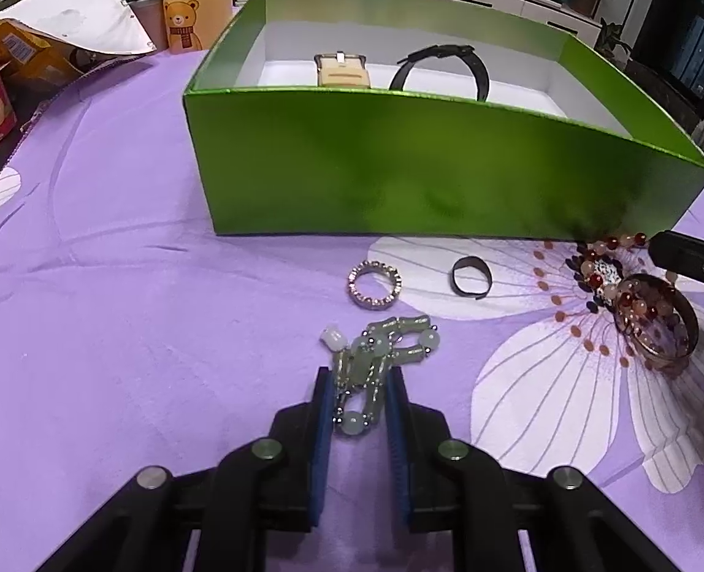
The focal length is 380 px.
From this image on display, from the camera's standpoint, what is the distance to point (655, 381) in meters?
0.142

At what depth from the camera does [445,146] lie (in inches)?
5.21

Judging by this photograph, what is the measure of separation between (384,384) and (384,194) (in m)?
0.076

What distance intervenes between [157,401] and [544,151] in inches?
7.10

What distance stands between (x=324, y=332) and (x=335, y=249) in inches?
1.66

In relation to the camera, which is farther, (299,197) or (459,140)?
(299,197)

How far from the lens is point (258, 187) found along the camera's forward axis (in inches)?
5.67

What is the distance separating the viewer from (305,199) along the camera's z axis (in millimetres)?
152

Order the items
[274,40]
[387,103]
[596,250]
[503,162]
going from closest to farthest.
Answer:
[387,103] < [503,162] < [596,250] < [274,40]

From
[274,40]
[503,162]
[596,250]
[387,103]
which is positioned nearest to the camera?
[387,103]

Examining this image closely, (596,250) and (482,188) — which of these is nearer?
(482,188)

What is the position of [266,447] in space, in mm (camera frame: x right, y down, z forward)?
(-19, 36, 77)

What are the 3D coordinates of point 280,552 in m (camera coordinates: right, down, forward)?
(-0.023, 0.086, 0.098)

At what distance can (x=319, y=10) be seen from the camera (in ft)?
0.789

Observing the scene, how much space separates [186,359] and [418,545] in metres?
0.107

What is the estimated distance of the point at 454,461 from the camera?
2.88 inches

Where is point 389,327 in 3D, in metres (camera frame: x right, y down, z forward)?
(0.014, 0.016, 0.145)

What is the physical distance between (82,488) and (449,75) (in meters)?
0.373

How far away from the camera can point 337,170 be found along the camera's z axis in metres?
0.140

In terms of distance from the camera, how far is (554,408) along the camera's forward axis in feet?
0.437

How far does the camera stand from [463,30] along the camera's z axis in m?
0.257

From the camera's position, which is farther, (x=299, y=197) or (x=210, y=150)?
(x=299, y=197)

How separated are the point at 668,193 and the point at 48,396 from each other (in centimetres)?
32.2
